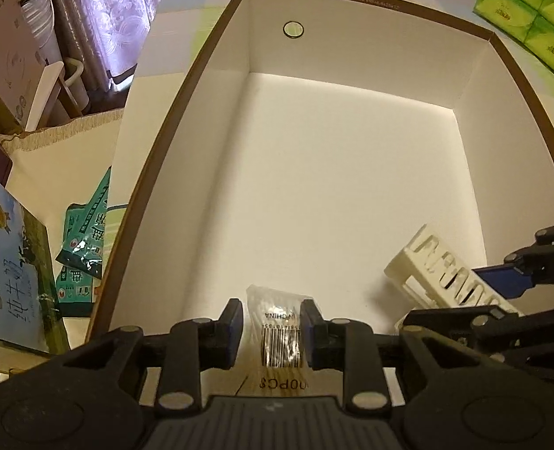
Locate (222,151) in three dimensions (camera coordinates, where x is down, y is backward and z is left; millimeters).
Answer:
(-62, -273, 46)

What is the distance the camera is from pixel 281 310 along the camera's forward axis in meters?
0.193

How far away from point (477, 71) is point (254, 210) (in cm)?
26.9

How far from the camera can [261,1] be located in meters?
0.254

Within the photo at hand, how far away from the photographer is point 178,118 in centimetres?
15.6

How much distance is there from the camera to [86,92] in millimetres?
1321

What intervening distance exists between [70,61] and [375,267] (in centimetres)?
153.1

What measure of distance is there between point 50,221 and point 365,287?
60.6cm

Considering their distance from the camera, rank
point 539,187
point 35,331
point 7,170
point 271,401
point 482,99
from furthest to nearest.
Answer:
point 7,170, point 35,331, point 482,99, point 539,187, point 271,401

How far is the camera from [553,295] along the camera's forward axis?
15.1cm

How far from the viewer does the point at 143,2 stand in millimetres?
1114

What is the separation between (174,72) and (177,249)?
24.7cm

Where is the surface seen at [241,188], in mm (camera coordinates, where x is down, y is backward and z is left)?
(-30, -268, 29)

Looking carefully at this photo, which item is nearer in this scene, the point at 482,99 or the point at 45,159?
the point at 482,99

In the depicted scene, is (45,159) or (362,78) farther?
(45,159)

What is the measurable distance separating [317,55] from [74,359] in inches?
12.93

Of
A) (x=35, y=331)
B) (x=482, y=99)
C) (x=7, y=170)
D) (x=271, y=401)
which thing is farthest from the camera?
(x=7, y=170)

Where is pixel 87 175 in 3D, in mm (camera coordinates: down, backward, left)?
(-104, -595, 390)

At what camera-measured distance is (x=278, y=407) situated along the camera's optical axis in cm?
6.0

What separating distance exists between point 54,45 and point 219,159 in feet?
4.242

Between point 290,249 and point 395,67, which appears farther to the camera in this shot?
point 395,67

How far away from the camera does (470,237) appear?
256mm

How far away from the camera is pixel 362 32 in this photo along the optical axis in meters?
0.271
